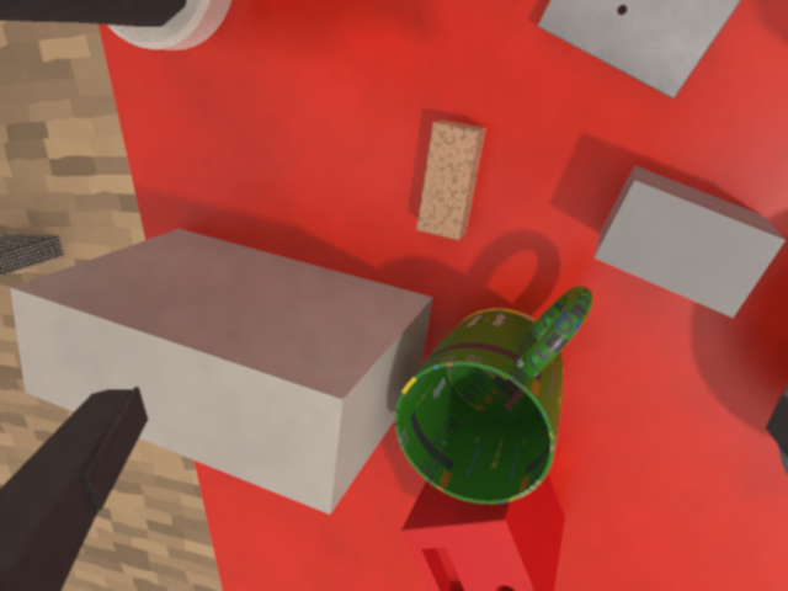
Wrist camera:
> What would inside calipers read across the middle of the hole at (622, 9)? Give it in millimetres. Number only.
4
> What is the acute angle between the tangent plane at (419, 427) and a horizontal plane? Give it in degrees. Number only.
89
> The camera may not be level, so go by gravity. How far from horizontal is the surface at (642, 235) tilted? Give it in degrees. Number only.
0
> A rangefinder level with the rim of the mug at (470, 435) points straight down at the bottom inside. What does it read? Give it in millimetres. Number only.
70
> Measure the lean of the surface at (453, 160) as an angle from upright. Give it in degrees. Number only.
90
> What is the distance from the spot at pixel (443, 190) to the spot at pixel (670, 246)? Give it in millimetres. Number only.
106
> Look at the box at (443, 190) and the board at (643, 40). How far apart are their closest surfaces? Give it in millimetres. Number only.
49
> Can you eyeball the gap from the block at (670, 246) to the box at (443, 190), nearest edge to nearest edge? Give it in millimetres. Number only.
64
